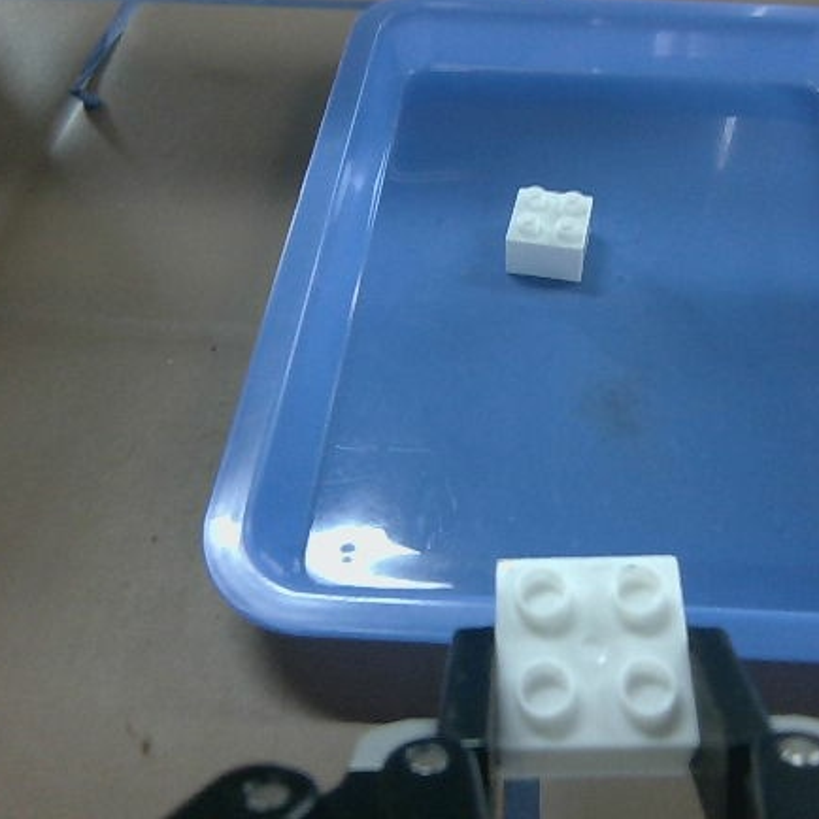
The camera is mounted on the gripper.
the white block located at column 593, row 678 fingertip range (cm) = 2.2
